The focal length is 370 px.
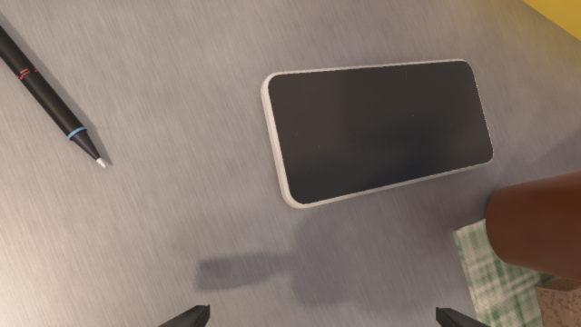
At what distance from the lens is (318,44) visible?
22.0 cm

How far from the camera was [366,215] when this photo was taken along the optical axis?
0.21 metres

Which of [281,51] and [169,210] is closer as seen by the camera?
[169,210]

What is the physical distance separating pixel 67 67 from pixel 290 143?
0.11 meters

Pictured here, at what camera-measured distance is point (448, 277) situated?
0.23m

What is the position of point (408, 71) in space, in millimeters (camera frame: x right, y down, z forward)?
(73, -57, 231)

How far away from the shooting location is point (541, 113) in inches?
11.21

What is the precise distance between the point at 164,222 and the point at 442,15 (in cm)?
22.8

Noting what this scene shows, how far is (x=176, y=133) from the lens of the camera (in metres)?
0.18

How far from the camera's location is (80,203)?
16.2 centimetres

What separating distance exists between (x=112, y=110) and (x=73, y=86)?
0.02 metres

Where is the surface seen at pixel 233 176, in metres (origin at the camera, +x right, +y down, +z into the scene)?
(-0.029, 0.007, 0.189)

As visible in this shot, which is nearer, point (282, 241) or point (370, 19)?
point (282, 241)

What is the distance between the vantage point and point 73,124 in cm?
15.9

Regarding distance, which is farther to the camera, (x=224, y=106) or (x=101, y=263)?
(x=224, y=106)

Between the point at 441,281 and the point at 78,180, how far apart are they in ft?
0.67

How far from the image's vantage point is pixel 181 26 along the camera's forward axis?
19.1 cm
